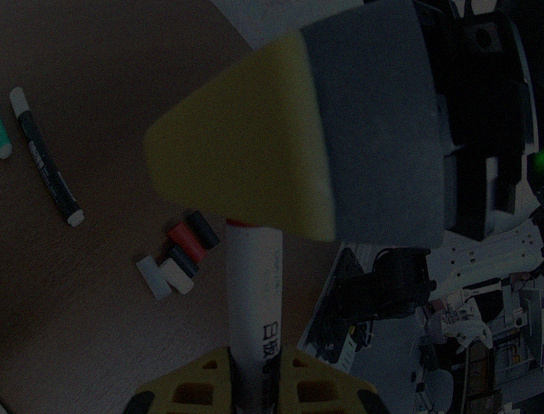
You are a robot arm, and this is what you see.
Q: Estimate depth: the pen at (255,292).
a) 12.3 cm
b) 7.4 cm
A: b) 7.4 cm
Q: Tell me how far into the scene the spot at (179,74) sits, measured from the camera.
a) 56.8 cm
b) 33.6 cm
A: b) 33.6 cm
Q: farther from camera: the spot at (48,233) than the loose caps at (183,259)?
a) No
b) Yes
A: a) No
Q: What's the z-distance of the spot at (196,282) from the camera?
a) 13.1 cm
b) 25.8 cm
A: b) 25.8 cm
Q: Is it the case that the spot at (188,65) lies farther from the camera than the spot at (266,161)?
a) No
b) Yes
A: b) Yes
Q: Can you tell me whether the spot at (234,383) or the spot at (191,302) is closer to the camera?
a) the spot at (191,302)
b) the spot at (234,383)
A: b) the spot at (234,383)
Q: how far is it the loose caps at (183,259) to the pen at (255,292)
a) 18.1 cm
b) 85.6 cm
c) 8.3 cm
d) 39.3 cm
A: a) 18.1 cm
